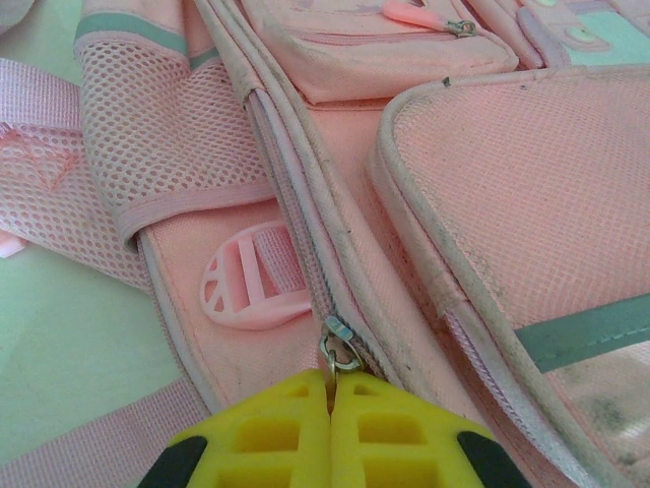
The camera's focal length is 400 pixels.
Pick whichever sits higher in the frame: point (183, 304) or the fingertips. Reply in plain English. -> In the frame, point (183, 304) appears higher than the fingertips.
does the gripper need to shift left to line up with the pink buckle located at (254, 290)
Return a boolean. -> true
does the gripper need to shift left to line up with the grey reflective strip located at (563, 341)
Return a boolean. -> false
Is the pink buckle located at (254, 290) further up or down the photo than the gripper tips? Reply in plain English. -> The pink buckle located at (254, 290) is further up in the photo.
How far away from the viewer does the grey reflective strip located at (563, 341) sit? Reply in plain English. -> Estimated at 8.9 cm.
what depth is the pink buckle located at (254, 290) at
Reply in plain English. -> About 12.9 cm.
